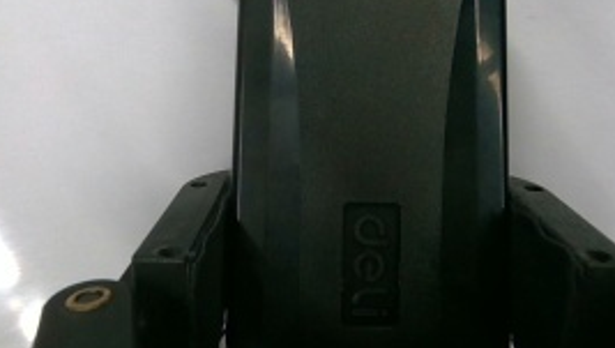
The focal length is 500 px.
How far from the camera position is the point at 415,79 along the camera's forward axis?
0.08 meters

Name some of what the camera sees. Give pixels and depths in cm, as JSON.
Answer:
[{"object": "black eraser", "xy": [369, 125], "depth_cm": 7.8}]

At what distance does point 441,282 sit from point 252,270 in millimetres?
28

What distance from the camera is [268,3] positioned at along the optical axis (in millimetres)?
80

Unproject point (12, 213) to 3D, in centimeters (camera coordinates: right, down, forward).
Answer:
(-6.3, 0.8, 10.7)

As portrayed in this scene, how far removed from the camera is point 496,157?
0.253 ft

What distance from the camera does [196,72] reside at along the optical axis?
0.12m

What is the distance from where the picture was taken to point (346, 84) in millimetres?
78

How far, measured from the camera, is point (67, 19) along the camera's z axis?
113 millimetres

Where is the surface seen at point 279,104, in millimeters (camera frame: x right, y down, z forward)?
(-4, -11, 78)

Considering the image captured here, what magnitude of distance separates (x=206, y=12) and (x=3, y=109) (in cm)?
5.0

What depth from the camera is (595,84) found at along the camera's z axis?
13.5 centimetres

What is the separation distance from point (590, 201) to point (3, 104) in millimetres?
145

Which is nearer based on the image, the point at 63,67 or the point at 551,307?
the point at 551,307

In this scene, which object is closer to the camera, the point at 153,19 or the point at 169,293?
the point at 169,293

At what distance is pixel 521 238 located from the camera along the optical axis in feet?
0.24
